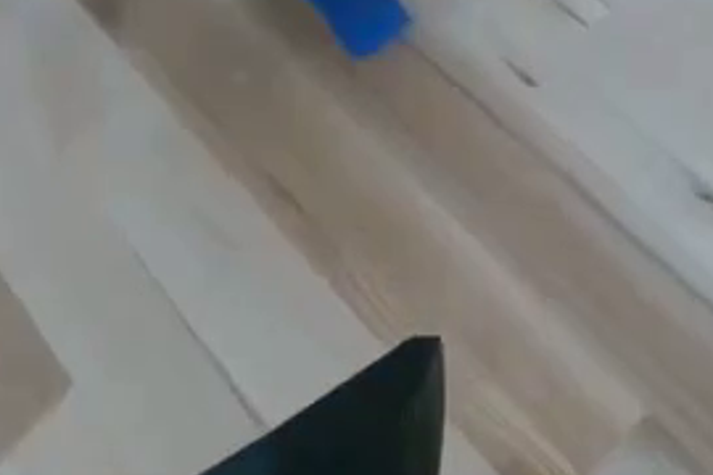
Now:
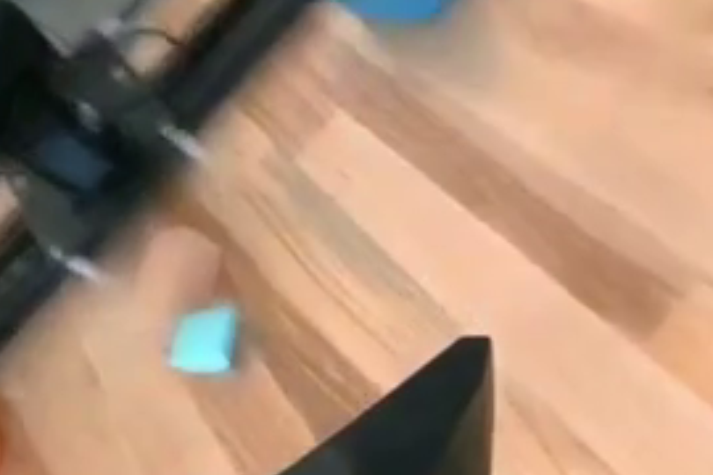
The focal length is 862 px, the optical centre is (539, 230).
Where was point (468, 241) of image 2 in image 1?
out of view
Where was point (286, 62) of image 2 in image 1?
out of view
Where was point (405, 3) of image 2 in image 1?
out of view
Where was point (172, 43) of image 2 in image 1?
out of view
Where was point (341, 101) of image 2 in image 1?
out of view
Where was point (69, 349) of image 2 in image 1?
out of view
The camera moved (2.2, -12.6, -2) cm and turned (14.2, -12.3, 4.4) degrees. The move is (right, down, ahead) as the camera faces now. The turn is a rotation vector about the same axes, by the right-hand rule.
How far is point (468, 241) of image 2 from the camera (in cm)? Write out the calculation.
Same point in image 1: out of view, so can't triangulate
Estimated depth ≈ 43.0 cm
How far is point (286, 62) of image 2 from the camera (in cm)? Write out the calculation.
Same point in image 1: out of view, so can't triangulate
Estimated depth ≈ 58.5 cm
